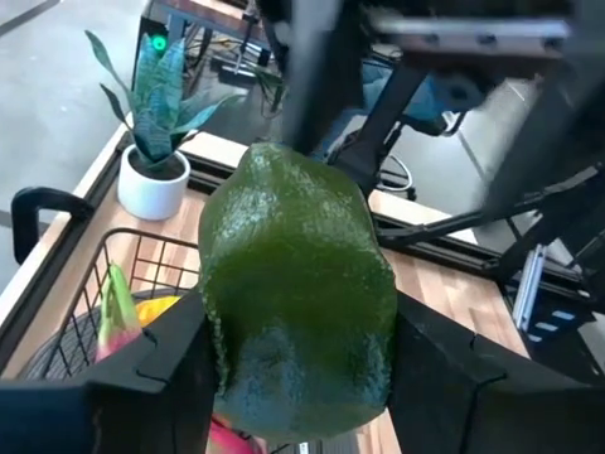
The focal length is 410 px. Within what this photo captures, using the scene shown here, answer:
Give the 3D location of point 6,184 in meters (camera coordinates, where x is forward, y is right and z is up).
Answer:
(1.504, -1.168, 0.168)

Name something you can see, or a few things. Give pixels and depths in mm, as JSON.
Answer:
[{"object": "dark green avocado", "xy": [293, 296], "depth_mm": 83}]

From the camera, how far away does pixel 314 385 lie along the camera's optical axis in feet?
0.292

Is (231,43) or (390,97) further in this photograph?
(231,43)

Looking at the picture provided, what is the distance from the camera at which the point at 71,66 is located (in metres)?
2.272

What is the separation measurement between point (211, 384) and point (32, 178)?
1861 mm

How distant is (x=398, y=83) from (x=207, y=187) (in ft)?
1.092

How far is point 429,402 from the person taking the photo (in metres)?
0.076

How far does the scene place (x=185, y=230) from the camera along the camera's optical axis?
599 millimetres

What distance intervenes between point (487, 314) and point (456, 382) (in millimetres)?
737

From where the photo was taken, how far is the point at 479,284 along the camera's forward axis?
2.595 feet

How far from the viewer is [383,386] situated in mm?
91

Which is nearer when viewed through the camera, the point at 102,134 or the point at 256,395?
the point at 256,395

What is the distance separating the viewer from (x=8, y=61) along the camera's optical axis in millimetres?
2069

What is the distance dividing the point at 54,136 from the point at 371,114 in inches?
68.79

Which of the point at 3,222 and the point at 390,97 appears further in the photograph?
the point at 3,222

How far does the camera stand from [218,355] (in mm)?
86

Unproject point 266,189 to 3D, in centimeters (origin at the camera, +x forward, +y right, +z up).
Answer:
(8.9, -0.8, 0.8)
